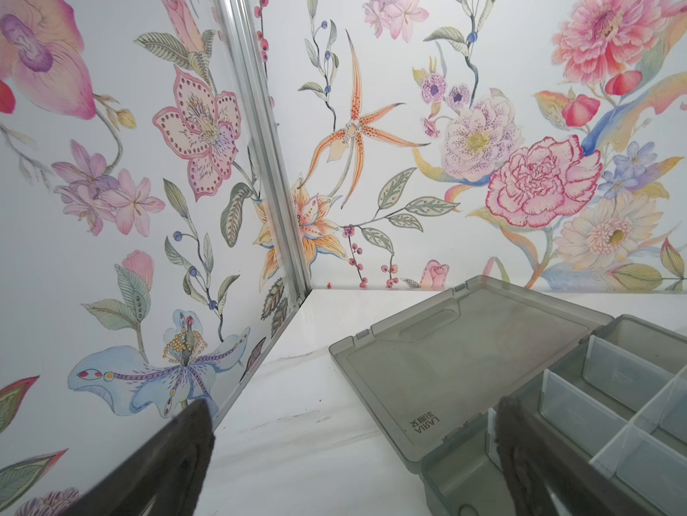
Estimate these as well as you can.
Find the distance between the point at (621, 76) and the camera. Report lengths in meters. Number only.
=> 0.368
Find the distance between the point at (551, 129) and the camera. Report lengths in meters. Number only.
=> 0.413
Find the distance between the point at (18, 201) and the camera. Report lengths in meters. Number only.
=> 0.240
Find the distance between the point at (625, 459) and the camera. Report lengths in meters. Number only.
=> 0.221
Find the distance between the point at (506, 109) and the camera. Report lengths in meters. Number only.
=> 0.420
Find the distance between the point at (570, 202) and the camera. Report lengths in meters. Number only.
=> 0.440
